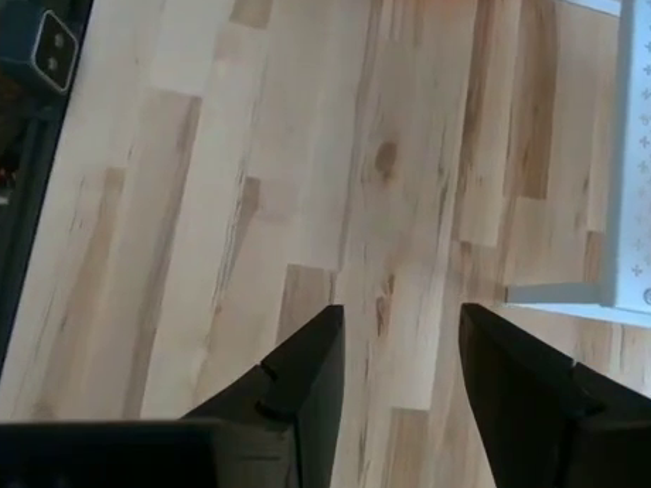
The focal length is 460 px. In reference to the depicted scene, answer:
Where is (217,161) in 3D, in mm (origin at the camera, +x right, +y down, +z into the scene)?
(-85, -65, 373)

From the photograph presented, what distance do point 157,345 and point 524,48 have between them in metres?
0.41

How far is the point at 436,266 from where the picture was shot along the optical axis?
38.4cm

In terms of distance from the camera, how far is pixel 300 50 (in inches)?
15.43

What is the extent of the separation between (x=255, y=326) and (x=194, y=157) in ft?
0.46

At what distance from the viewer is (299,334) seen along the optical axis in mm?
89

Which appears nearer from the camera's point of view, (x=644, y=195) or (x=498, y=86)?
(x=644, y=195)

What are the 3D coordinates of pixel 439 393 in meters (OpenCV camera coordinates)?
(0.094, 0.123, 0.372)

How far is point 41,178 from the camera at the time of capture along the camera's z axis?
0.35m

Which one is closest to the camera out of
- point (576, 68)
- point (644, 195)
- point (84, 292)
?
point (644, 195)

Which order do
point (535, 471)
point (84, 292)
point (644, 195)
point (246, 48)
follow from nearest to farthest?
point (535, 471) < point (644, 195) < point (84, 292) < point (246, 48)

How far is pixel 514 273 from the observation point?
1.287ft

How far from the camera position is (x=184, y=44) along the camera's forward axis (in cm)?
38.1

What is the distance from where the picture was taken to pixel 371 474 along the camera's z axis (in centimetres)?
35.8

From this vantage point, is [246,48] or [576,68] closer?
[246,48]

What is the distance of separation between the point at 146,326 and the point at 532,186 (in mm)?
344

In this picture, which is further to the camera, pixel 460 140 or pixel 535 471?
pixel 460 140

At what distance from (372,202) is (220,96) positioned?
151 millimetres

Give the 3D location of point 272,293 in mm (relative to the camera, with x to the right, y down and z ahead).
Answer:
(-41, 39, 366)

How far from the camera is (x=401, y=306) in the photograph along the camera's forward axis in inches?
14.83

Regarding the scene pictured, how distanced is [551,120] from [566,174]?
0.05 m

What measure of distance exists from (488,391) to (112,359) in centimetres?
32.6

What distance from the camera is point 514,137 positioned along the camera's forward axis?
408 millimetres
